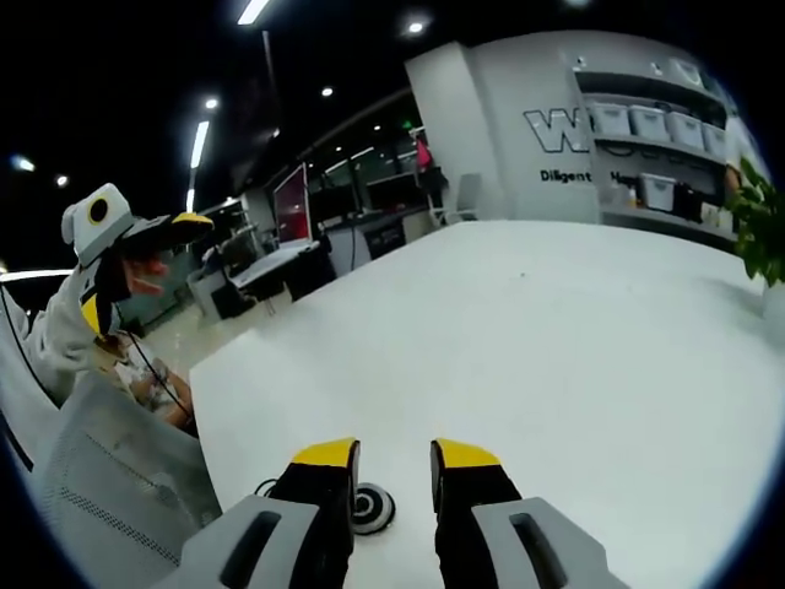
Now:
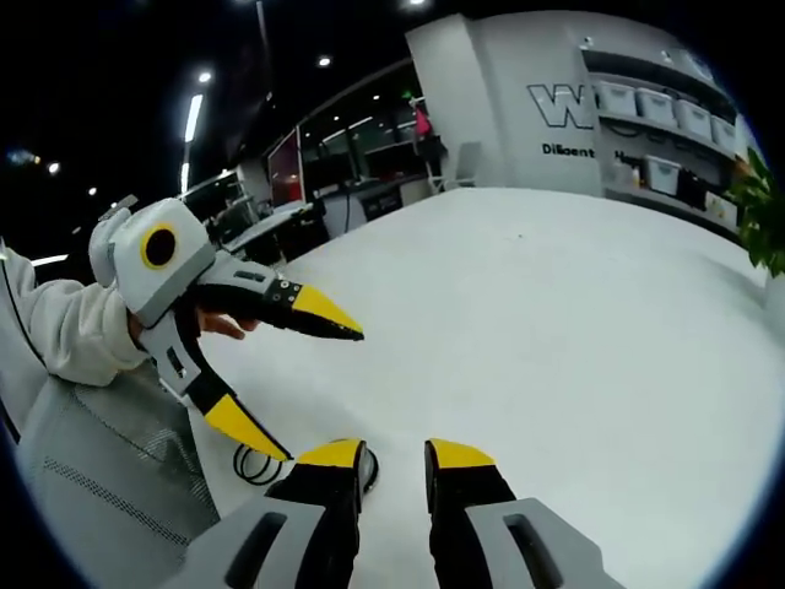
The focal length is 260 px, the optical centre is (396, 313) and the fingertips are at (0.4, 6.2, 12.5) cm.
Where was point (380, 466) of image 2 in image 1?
[395, 503]
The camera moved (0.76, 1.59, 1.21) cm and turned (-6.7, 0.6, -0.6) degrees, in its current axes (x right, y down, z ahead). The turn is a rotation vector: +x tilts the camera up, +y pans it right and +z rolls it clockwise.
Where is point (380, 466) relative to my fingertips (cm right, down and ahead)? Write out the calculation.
Same point in image 1: (395, 503)
Lens distortion: too large to triangulate
Depth by eye ≈ 16.0 cm
Right of the camera ≈ -1.1 cm
Down from the camera ≈ 10.7 cm
Offset = (right, down, depth) - fingertips = (-1.1, 10.7, 16.0) - (0.4, 6.2, 12.5) = (-1.5, 4.5, 3.5) cm
Between the fingers? no
